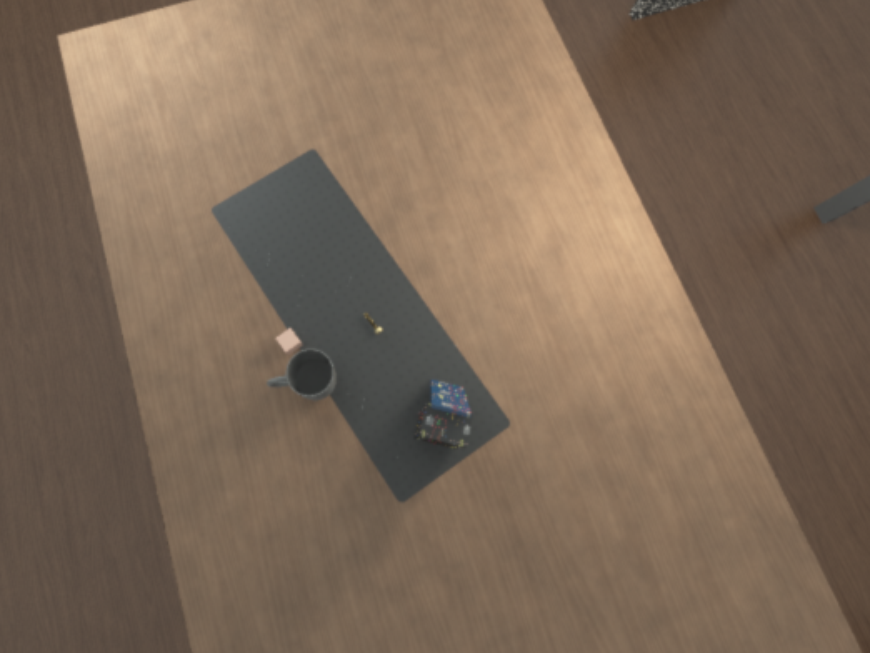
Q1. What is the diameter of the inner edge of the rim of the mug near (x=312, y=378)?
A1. Roughly 3 in

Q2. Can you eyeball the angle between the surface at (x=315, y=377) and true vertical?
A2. Roughly 90 deg

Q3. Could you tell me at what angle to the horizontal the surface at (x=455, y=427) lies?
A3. Roughly 0 deg

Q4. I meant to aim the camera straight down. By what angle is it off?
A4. Roughly 13 deg

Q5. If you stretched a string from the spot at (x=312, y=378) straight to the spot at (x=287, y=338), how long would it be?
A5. Roughly 4 in

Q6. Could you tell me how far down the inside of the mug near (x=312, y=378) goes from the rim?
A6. Roughly 4 in

